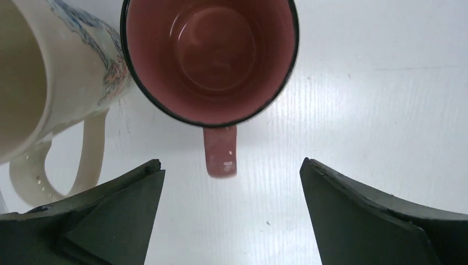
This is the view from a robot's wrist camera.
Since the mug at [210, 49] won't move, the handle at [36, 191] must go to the right in the image to meet it.
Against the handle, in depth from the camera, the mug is farther.
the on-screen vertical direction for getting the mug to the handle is down
